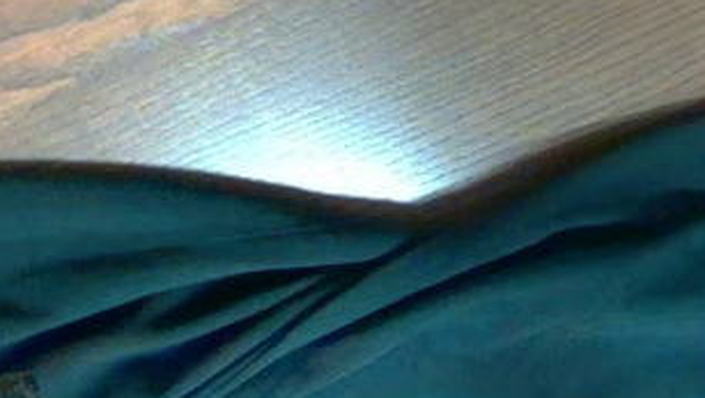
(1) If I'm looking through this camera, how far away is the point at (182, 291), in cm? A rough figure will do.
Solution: It's roughly 33 centimeters from the lens.
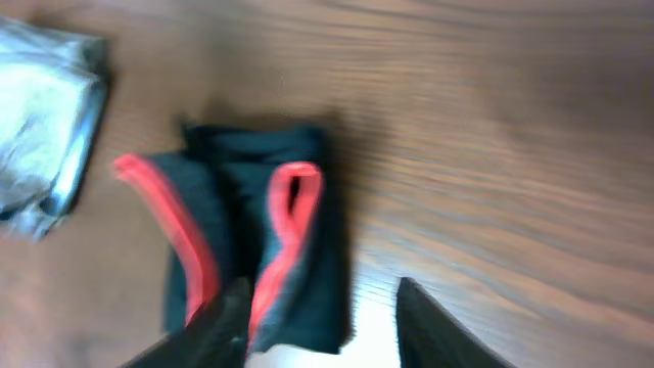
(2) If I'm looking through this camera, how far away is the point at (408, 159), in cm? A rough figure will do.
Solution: It's roughly 26 centimeters from the lens.
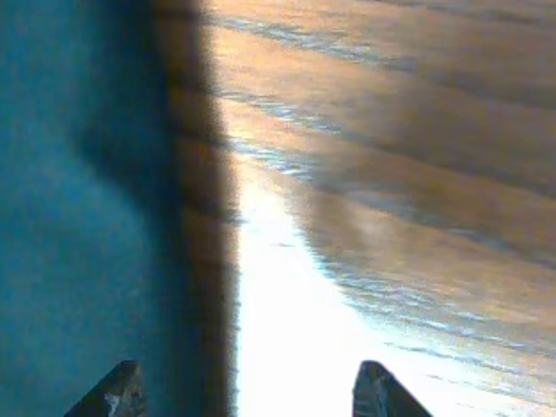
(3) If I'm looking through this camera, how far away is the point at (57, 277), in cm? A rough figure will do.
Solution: It's roughly 15 centimeters from the lens.
